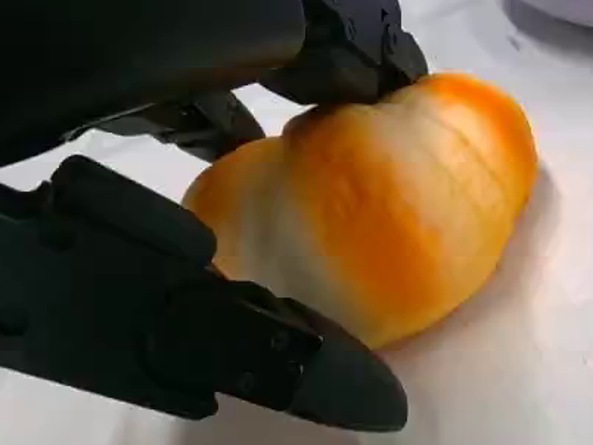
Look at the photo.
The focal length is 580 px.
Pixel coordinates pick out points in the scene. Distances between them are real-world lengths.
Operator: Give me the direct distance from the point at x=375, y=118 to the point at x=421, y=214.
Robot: Just about 0.025 m.
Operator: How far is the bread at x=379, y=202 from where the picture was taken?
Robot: It's 0.127 m away.
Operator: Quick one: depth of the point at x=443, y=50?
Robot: 0.253 m from the camera.
